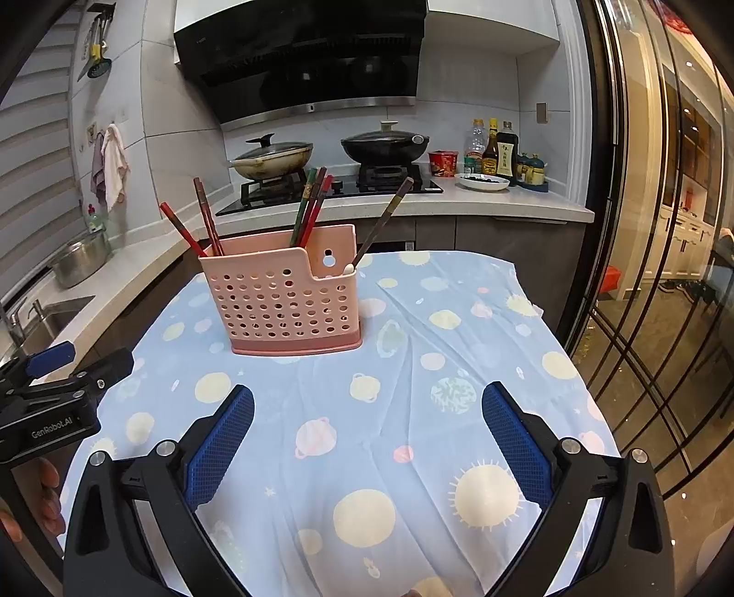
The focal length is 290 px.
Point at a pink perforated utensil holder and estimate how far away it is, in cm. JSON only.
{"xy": [279, 305], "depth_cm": 32.4}
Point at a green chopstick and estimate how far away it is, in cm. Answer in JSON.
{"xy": [312, 172], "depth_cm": 30.6}
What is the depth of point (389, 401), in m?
0.293
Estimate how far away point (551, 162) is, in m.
0.872
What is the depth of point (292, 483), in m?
0.217
